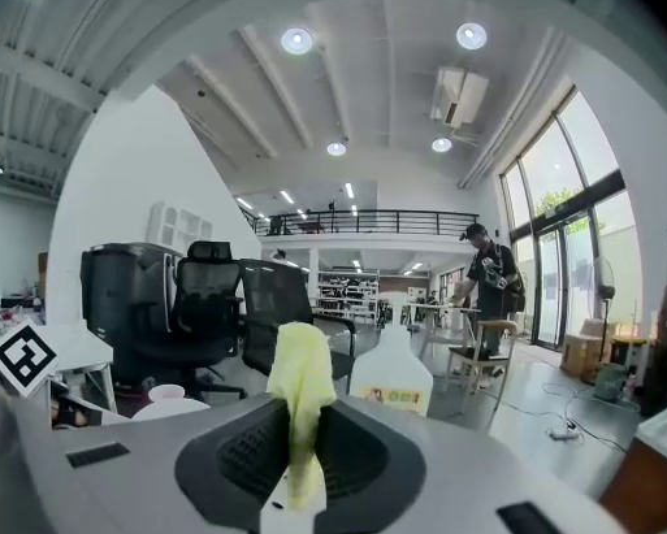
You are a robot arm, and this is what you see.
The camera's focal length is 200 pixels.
Need depth of the point at (239, 181) from the camera. (Unit: meters) Round it. Format: JSON Answer: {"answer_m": 6.5}
which is deeper the point at (312, 142) or the cloth at pixel (299, 390)
Format: JSON Answer: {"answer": "point at (312, 142)"}
In this image, which is closer: the point at (433, 412) or the point at (155, 217)? Format: JSON Answer: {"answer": "point at (433, 412)"}
